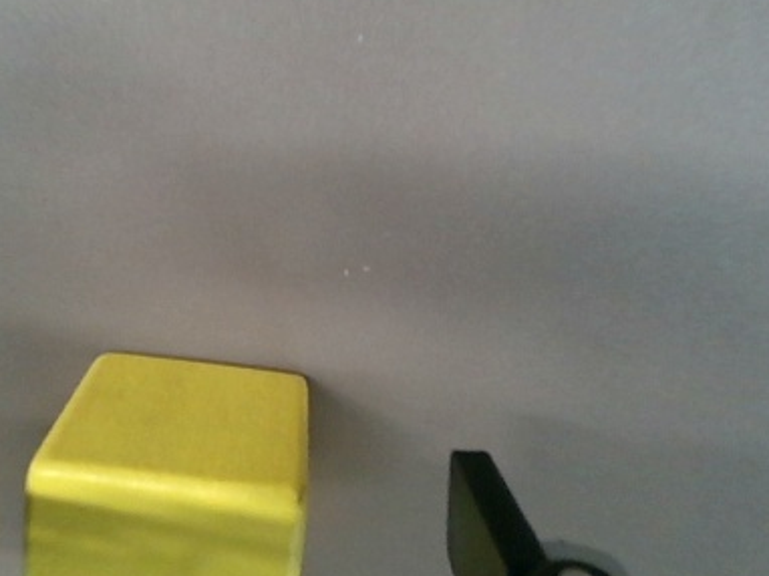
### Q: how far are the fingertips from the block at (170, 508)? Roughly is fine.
3 centimeters.

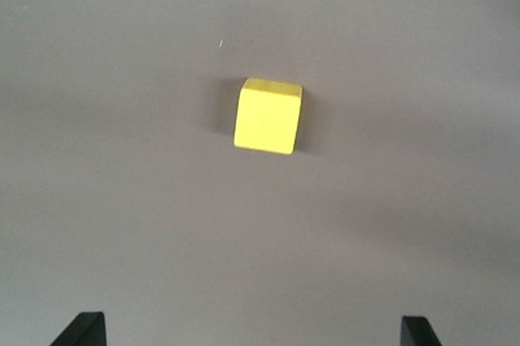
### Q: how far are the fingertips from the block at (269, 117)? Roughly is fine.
26 centimeters.

